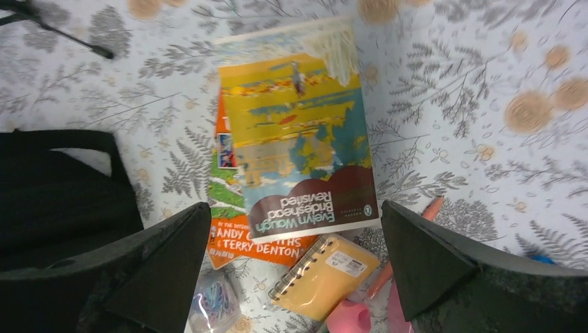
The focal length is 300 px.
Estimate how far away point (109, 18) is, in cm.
35.1
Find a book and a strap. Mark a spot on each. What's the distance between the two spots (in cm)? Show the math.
Book: at (288, 72), depth ≈ 27.4 cm
Strap: at (19, 141), depth ≈ 33.9 cm
Gap in the image plane ≈ 31.6 cm
Depth gap = 33.9 - 27.4 = 6.5 cm
Distance = sqrt(gap in the image plane^2 + depth gap^2) = sqrt(31.6^2 + 6.5^2) = 32.3 cm
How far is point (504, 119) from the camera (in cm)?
29.6
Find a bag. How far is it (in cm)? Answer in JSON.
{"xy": [68, 206], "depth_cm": 29.5}
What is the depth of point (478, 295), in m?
0.07
